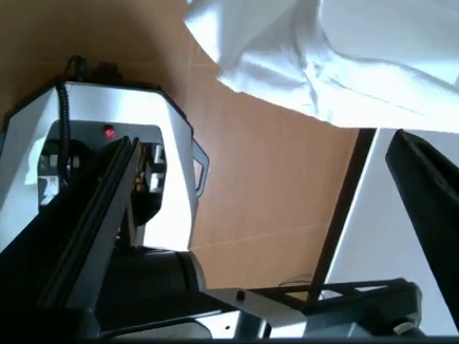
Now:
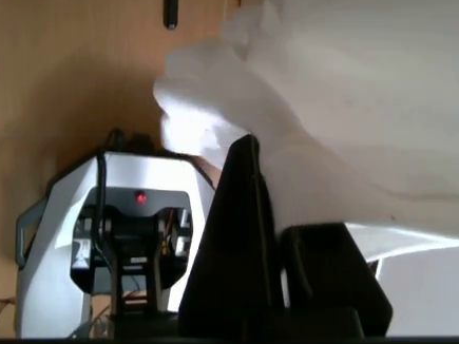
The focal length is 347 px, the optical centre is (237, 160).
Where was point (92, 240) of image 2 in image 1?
[59, 176]
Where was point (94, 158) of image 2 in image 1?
[53, 89]
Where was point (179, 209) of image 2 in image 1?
[152, 144]
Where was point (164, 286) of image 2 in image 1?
[138, 223]
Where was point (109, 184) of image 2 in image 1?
[72, 117]
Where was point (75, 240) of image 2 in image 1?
[41, 176]
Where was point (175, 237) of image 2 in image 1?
[149, 174]
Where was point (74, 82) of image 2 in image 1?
[25, 1]
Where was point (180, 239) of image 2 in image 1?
[154, 175]
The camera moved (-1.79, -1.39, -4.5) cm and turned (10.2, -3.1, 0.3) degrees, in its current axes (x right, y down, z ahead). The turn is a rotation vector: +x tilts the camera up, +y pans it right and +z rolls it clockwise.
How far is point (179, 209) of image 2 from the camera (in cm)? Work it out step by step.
In image 1: (152, 144)
Lens distortion: small
Without the rotation = (152, 144) rotated by (-10.2, 3.1, -0.3) degrees = (171, 206)
Shift in x = 171 − 179 = -8 px, too small to triangulate
Estimated depth ≈ 108.7 cm
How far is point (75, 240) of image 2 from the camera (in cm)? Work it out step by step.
In image 1: (41, 176)
Lens distortion: small
Without the rotation = (41, 176) rotated by (-10.2, 3.1, -0.3) degrees = (61, 239)
Shift in x = 61 − 75 = -14 px
Pixels from centre = 61 − 237 = -176 px
Depth = (focal length × move right − pixels from centre × move ahead) ÷ shift = (347 × (-1.79) − (-176) × (-4.5)) ÷ (-14) = (-621.13 − 792) ÷ (-14) = -1413.13 ÷ (-14) = 100.9 cm
